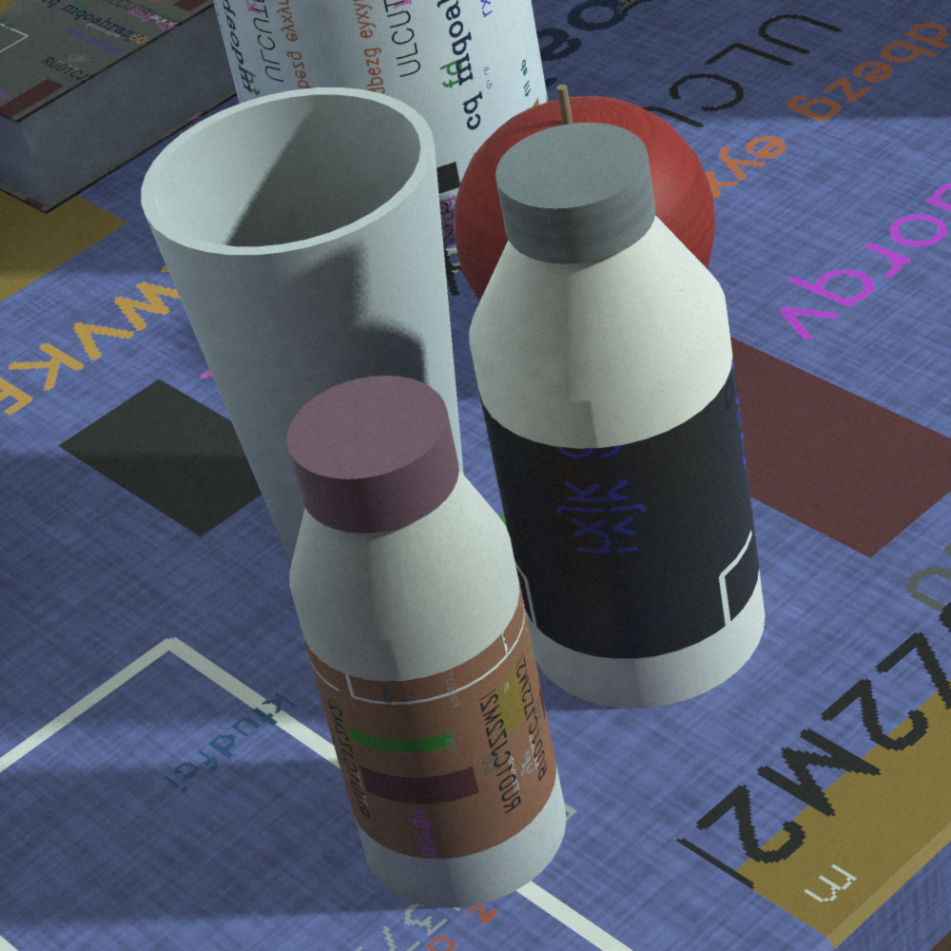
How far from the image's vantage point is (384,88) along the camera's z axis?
2.205 ft

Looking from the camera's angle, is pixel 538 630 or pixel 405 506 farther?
pixel 538 630

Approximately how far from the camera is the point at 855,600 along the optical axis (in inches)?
22.75

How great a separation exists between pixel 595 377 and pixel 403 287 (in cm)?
6.7

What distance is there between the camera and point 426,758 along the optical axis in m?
0.500

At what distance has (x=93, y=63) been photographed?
2.483 feet

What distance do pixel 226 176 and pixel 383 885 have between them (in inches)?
6.57

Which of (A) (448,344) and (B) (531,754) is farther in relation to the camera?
(A) (448,344)

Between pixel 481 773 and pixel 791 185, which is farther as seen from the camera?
pixel 791 185

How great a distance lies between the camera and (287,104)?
587 mm

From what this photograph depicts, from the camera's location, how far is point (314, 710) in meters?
0.579

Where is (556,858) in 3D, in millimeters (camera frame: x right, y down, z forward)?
(17, 79, 534)

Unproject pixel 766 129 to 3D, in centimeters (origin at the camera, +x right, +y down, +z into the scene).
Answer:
(8.2, -9.8, 73.1)

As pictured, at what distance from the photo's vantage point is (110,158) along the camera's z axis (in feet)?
2.526

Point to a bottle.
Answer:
(615, 429)

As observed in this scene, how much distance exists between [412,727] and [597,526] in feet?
0.209

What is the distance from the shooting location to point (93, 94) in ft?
2.482

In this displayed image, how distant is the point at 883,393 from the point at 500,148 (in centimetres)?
11.2
